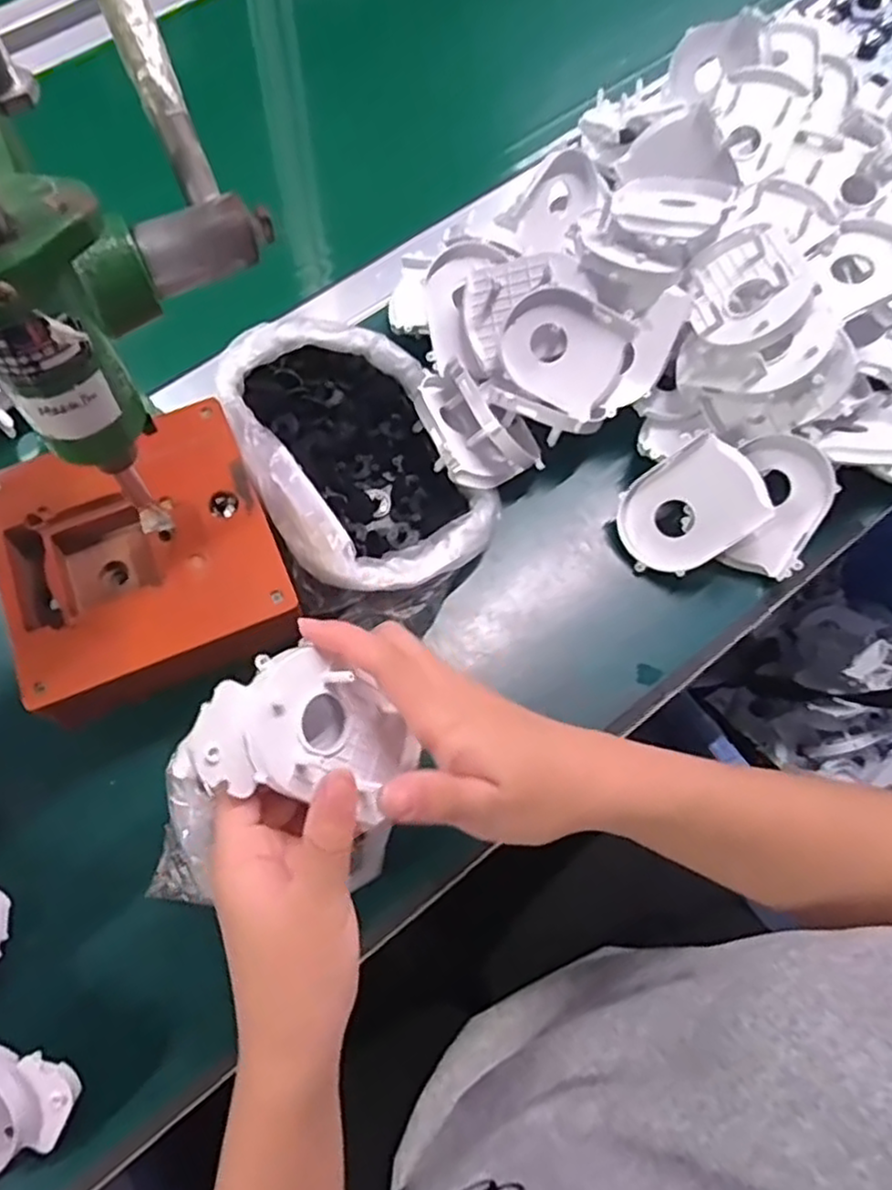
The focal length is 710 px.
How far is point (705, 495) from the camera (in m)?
0.437
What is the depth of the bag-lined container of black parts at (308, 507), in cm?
46.7
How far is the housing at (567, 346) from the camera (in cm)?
46.0
